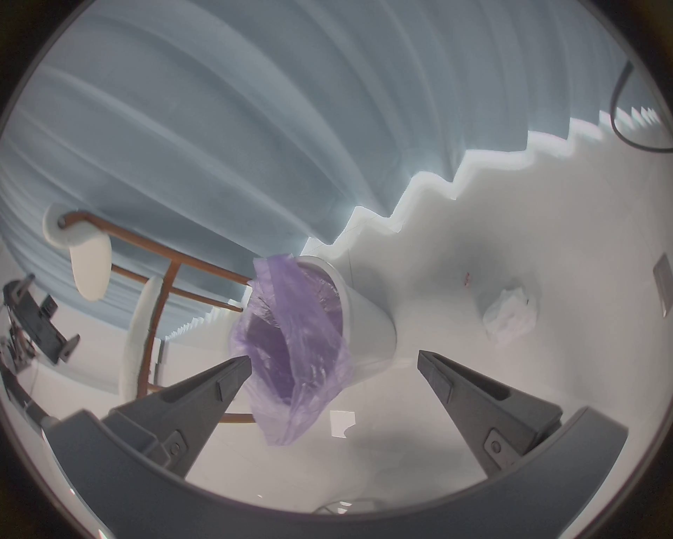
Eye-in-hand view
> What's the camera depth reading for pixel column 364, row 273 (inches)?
18.7 in
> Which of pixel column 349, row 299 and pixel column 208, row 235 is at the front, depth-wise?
pixel column 349, row 299
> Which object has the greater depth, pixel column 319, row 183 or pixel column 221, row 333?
pixel column 221, row 333
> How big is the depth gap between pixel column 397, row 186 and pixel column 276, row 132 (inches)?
4.3 in
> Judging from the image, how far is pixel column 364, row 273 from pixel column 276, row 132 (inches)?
15.7 in
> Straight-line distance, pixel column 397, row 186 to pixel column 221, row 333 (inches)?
41.0 in
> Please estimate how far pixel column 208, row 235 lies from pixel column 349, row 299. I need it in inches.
18.0 in
